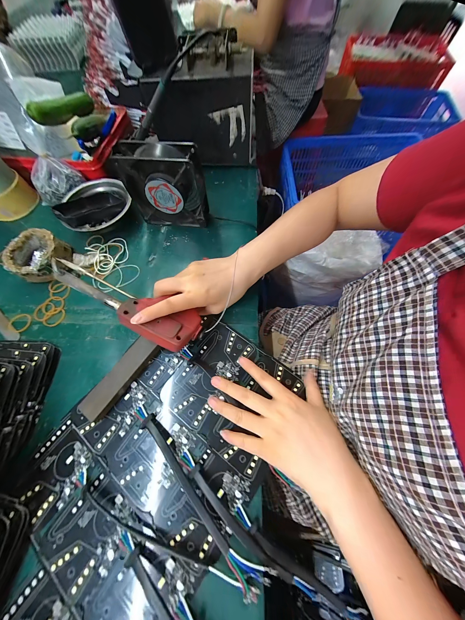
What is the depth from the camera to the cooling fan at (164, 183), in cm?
33.3
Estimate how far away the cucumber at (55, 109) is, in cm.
37.0
